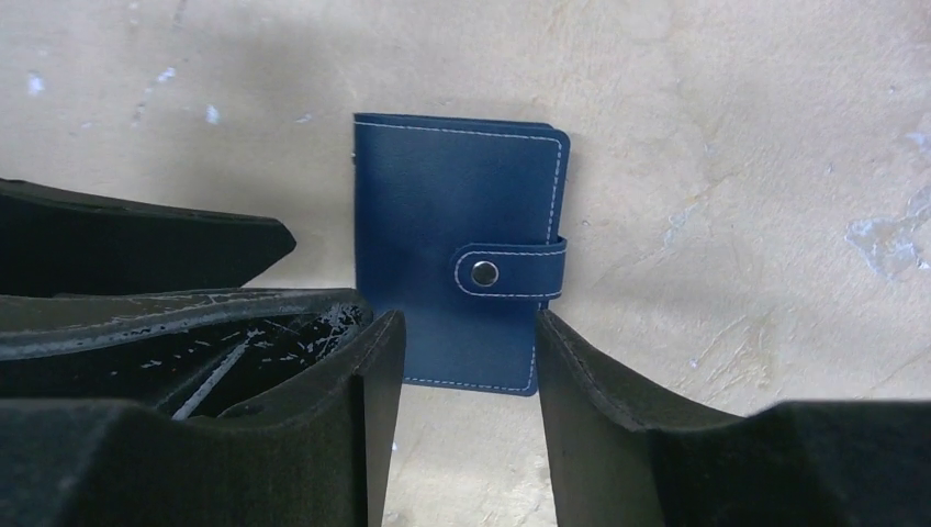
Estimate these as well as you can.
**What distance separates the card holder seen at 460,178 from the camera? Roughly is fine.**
17 cm

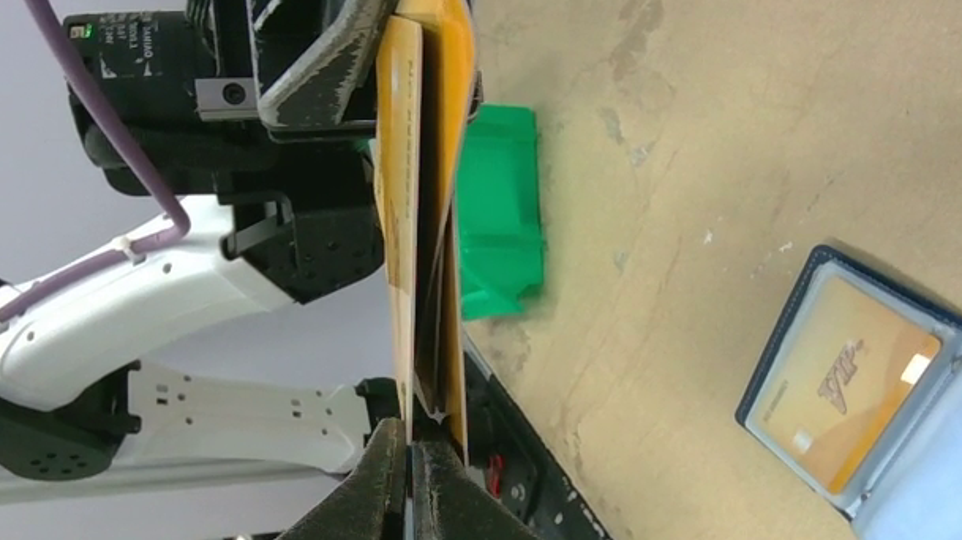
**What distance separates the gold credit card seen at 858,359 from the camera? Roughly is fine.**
29 cm

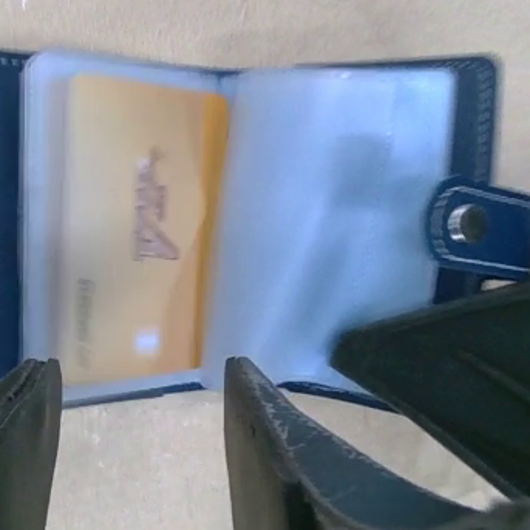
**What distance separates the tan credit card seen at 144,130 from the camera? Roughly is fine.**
19 cm

